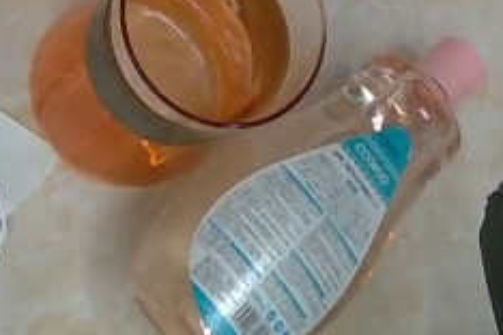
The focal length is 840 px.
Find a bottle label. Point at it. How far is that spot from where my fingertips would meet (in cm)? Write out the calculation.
Where the fingertips would meet: pixel (233, 204), depth ≈ 14.9 cm
Bottle label: pixel (282, 245), depth ≈ 34.9 cm
Ahead = object depth - fingertip depth = 34.9 - 14.9 = 20.0 cm
Right of the fingertips ≈ 2.2 cm
Down from the fingertips ≈ 4.3 cm
Straight-line distance = sqrt(ahead^2 + right^2 + down^2) = sqrt(20.0^2 + 2.2^2 + 4.3^2) = 20.6 cm
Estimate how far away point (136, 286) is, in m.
0.361
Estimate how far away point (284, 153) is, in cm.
36.2
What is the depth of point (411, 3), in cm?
45.8
